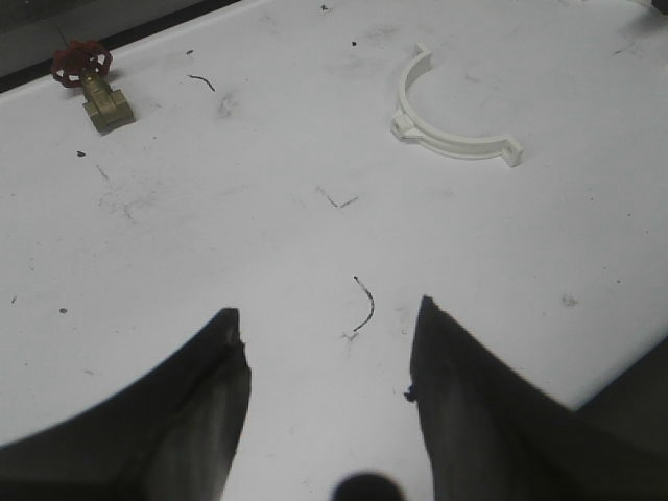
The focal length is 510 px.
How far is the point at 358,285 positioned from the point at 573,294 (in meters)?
0.150

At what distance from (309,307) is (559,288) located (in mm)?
177

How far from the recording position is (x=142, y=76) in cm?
48.4

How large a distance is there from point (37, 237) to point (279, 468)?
251mm

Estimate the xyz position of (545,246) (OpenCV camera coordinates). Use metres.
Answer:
(0.156, 0.014, 0.381)

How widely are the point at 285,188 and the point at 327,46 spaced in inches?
6.94

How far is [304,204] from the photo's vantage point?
0.405 metres

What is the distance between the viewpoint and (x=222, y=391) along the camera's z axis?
0.321ft

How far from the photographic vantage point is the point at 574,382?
328mm

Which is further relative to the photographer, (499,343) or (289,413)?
(499,343)

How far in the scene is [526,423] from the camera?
73 mm

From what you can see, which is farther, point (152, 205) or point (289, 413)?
point (152, 205)

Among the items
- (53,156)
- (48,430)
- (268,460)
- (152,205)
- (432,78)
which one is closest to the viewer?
(48,430)

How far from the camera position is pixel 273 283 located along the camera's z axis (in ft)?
1.209

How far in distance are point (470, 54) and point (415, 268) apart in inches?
9.54

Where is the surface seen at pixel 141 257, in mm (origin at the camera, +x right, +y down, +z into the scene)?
(-143, 22, 381)

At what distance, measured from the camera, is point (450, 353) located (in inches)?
3.88

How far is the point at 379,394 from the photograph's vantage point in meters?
0.326

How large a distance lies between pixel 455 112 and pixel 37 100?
377 millimetres

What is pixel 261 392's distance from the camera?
1.073 feet

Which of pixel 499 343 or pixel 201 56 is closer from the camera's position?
pixel 499 343

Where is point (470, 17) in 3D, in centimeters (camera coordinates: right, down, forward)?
(13.8, -21.5, 52.7)

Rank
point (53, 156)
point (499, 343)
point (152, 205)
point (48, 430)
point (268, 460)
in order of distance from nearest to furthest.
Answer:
1. point (48, 430)
2. point (268, 460)
3. point (499, 343)
4. point (152, 205)
5. point (53, 156)
